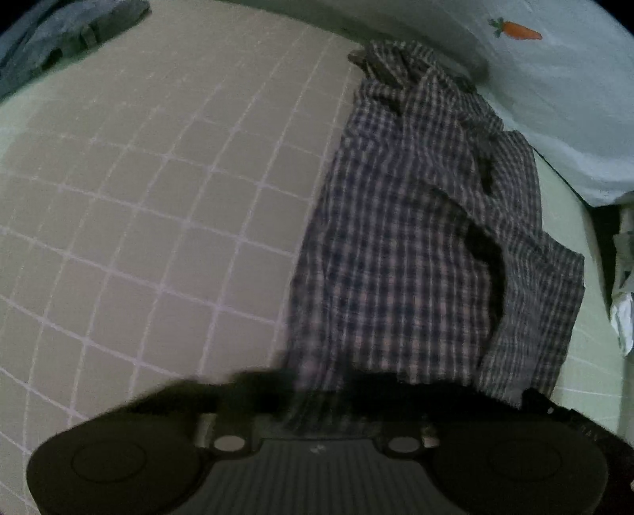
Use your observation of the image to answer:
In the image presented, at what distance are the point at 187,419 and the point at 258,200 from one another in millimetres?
155

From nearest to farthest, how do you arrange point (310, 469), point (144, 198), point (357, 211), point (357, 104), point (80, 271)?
1. point (310, 469)
2. point (80, 271)
3. point (144, 198)
4. point (357, 211)
5. point (357, 104)

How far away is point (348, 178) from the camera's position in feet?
0.672

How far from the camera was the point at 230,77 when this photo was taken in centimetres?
22.2

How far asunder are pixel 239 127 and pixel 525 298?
0.277m

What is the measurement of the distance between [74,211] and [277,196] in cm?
14.6

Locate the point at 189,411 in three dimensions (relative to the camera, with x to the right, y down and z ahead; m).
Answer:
(-0.035, 0.037, 0.070)

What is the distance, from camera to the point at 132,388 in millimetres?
132

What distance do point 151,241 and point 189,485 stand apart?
0.154 metres

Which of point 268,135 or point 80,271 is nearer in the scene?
point 80,271

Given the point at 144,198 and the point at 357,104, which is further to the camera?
the point at 357,104

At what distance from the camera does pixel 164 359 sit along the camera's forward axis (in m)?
0.143

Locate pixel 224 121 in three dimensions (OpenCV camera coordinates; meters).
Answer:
(-0.074, -0.126, 0.204)

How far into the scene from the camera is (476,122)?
11.46 inches

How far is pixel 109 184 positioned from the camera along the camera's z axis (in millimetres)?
158

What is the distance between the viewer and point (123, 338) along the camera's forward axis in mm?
138

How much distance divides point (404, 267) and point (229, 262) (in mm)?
115

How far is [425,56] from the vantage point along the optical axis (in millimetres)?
267

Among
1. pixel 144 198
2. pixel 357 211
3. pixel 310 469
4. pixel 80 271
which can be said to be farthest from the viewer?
pixel 357 211

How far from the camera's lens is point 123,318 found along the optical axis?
0.141 m

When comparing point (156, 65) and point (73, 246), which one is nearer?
point (73, 246)

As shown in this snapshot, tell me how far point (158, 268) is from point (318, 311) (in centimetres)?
9.9

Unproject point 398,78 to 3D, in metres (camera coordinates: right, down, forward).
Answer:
(0.083, -0.206, 0.246)
